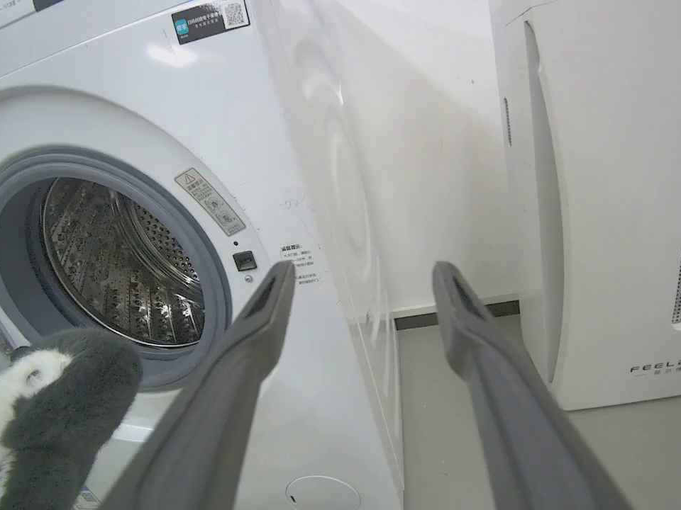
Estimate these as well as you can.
Operator: I need the actual distance from the point at <601, 136> to the point at <132, 83>, not the on-screen one. Use cm.
Robot: Around 52.8 cm.
Operator: Is the point at <601, 136> or is the point at <132, 83> the farther one from the camera?
Robot: The point at <601, 136>.
Operator: The point at <635, 243> or the point at <113, 51>, which one's closer?
Robot: The point at <113, 51>.
Operator: how far apart the point at <635, 243> and the point at <486, 209>
Use cm.
Robot: Around 38.6 cm.
